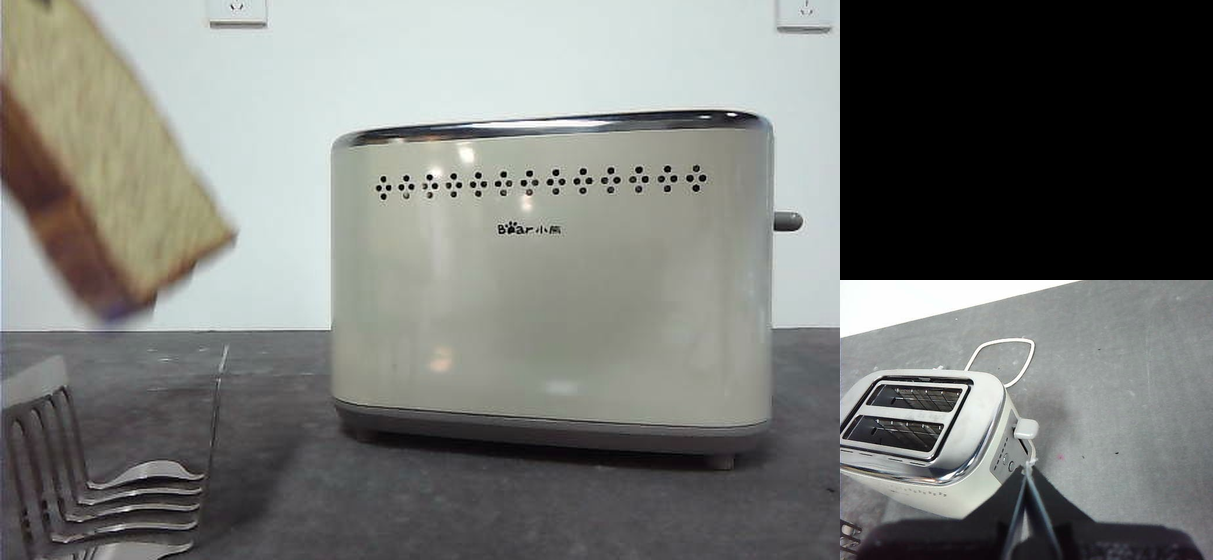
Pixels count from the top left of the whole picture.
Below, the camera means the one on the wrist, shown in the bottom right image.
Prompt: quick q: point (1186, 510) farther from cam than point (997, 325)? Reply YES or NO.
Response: NO

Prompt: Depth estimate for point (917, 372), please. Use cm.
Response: 35.8

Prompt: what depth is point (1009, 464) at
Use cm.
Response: 32.3

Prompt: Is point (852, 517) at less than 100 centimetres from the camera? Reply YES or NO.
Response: YES

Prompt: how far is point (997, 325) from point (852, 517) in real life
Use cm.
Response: 52.7

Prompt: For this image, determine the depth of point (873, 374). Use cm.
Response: 38.3

